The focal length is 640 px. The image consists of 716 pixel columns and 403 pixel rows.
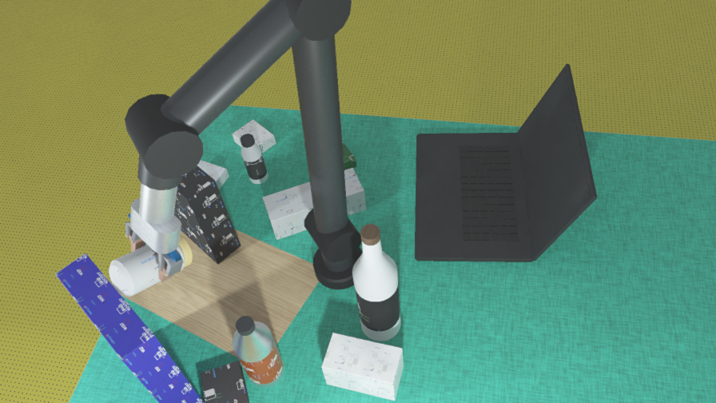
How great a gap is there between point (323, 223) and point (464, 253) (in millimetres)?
322

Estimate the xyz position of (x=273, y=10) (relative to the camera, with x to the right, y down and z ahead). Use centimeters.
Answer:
(-10.6, -24.0, 80.7)

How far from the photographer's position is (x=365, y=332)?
1207 millimetres

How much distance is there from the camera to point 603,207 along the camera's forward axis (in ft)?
4.44

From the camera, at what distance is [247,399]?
3.711ft

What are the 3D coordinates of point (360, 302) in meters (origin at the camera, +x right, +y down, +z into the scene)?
(0.005, 0.176, 1.118)

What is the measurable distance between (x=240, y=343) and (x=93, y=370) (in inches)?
14.05

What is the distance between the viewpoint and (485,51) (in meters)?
2.82

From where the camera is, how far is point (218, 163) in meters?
1.53

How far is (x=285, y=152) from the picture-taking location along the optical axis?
1.53 m

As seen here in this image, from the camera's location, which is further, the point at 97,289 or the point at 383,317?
the point at 383,317

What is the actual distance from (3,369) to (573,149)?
187.1 cm

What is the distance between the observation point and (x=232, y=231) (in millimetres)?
1323

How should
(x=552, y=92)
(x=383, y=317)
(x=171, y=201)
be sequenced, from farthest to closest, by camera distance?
(x=552, y=92) > (x=383, y=317) > (x=171, y=201)

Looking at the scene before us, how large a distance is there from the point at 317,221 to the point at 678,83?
2.06 m

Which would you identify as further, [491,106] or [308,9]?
[491,106]

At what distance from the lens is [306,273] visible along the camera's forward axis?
4.314ft

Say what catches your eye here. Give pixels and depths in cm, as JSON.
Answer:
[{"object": "bottle", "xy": [257, 352], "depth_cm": 106.9}, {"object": "box", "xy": [363, 366], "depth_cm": 109.8}, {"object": "laptop", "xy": [504, 185], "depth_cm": 139.8}]
